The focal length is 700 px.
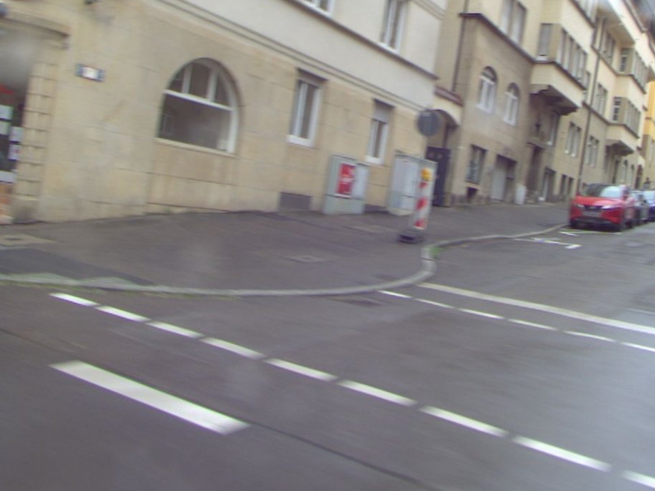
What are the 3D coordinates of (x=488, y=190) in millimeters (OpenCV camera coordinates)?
(6663, -2177, 28552)

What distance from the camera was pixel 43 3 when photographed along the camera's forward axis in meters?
11.1

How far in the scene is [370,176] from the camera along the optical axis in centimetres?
1995

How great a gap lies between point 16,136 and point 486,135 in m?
19.3

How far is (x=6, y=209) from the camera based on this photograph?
11.5 metres

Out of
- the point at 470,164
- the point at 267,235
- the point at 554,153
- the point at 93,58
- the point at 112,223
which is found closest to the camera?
the point at 93,58

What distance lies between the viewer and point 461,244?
56.5ft

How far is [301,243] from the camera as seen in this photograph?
13.2 m

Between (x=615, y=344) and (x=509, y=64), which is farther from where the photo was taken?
(x=509, y=64)

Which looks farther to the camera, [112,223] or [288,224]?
[288,224]

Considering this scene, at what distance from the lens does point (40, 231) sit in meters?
11.3

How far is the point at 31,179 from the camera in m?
11.4

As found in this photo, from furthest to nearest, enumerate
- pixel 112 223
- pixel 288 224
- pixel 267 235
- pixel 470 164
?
1. pixel 470 164
2. pixel 288 224
3. pixel 267 235
4. pixel 112 223

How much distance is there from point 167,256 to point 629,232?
65.9 ft

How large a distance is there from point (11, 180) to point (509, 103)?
2207 cm

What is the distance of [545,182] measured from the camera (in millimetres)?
36546

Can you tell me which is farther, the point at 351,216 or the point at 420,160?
the point at 420,160

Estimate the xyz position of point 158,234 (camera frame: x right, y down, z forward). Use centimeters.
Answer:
(-285, -19, 1211)

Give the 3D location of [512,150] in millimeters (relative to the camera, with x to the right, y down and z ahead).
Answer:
(8100, -4003, 30125)

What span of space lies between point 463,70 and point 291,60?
1085 centimetres

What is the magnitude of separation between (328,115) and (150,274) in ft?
32.8

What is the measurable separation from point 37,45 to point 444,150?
17.1 m

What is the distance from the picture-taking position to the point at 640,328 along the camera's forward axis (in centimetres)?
949
